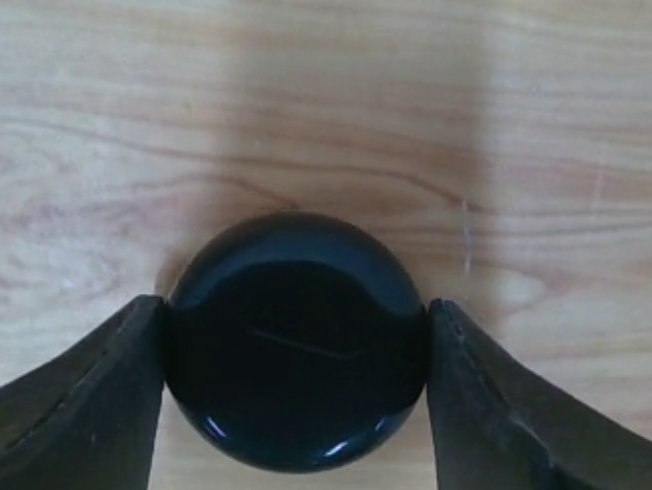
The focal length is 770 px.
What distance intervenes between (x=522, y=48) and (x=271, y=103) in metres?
0.048

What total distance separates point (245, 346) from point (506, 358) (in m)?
0.046

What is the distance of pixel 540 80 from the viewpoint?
0.142 metres

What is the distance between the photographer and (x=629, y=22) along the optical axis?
0.139 meters

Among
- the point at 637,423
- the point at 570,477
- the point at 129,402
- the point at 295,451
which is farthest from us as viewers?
the point at 637,423

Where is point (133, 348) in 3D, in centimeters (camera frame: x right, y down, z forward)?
(-3.0, 1.6, 12.2)

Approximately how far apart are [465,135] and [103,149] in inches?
2.70

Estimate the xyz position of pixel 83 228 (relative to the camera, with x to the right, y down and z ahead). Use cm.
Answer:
(-4.7, -0.3, 15.0)

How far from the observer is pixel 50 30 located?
0.140m

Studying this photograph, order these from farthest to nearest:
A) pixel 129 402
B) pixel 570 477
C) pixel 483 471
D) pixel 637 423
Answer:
pixel 637 423
pixel 129 402
pixel 483 471
pixel 570 477

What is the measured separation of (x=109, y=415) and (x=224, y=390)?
30 millimetres

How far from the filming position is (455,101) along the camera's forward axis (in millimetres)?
143

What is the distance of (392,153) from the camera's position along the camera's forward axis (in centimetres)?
14.6

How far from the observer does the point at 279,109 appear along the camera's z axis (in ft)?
0.472

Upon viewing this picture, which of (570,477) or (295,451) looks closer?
(570,477)

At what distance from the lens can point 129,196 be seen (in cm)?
14.8

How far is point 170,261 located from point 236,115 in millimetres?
32

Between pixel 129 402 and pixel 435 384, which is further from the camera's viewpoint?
pixel 435 384

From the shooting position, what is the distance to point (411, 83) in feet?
0.467

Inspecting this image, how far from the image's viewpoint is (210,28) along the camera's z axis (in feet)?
0.459

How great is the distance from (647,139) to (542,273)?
0.032 metres

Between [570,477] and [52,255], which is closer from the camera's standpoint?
[570,477]

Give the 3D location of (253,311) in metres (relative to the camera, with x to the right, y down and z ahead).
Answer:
(-0.012, 0.011, 0.133)
